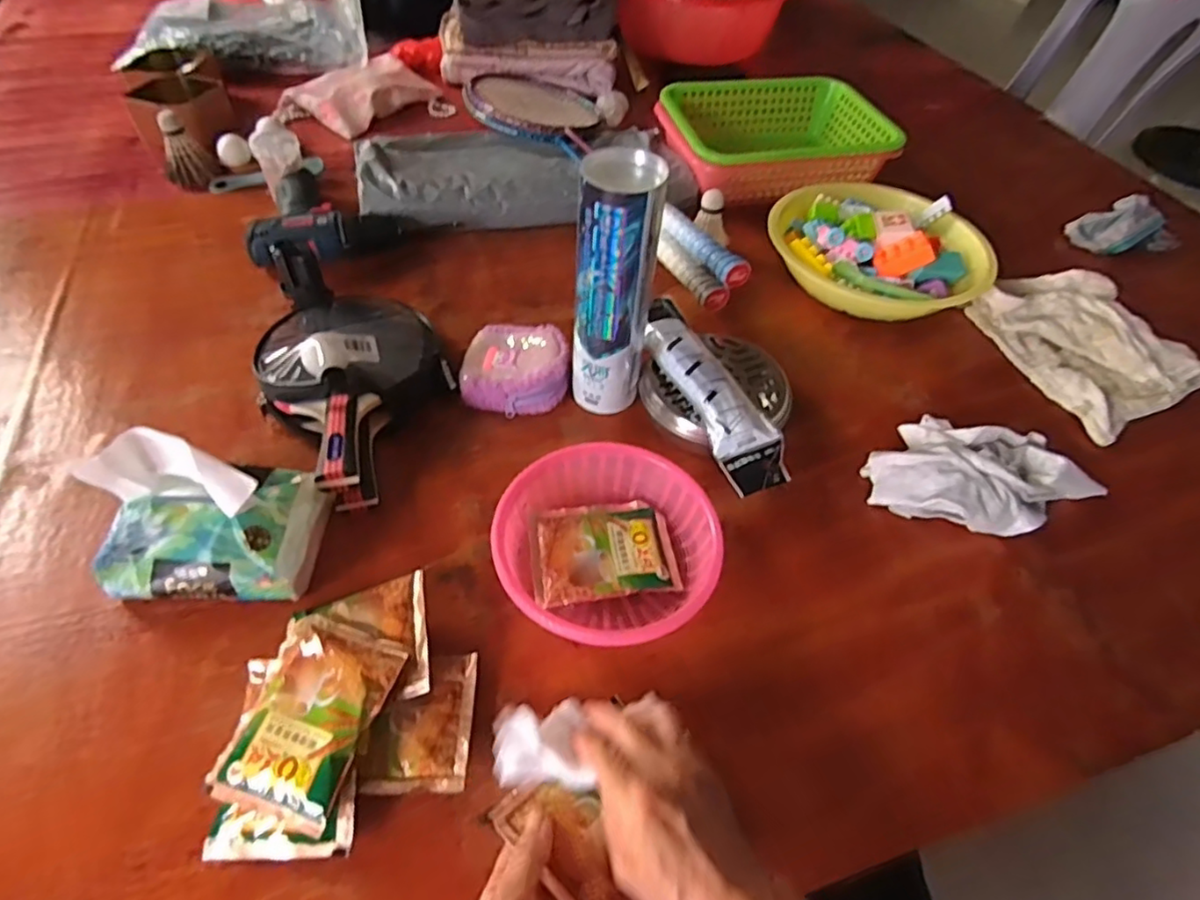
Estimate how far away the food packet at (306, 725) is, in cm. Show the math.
Edges: (352, 624), (259, 814)
Real span ≈ 13.4 cm
Apparent span = √((352 − 259)² + (814 − 624)²) = 212 px
Focal length ≈ 630 px
Distance from the camera = focal length × real span ÷ apparent span = 630 × 13.4 ÷ 212 = 39.8 cm
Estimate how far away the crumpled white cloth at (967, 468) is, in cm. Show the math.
Edges: (870, 454), (1105, 495)
Real span ≈ 21.2 cm
Apparent span = √((1105 − 870)² + (495 − 454)²) = 239 px
Distance from the camera = focal length × real span ÷ apparent span = 630 × 21.2 ÷ 239 = 55.9 cm
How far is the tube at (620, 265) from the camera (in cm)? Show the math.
Edges: (622, 145), (607, 416)
Real span ≈ 23.7 cm
Apparent span = √((622 − 607)² + (416 − 145)²) = 271 px
Distance from the camera = focal length × real span ÷ apparent span = 630 × 23.7 ÷ 271 = 55.1 cm
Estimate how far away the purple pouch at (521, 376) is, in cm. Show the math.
Edges: (459, 374), (570, 374)
Real span ≈ 11.1 cm
Apparent span = 570 − 459 = 111 px
Distance from the camera = focal length × real span ÷ apparent span = 630 × 11.1 ÷ 111 = 63.0 cm
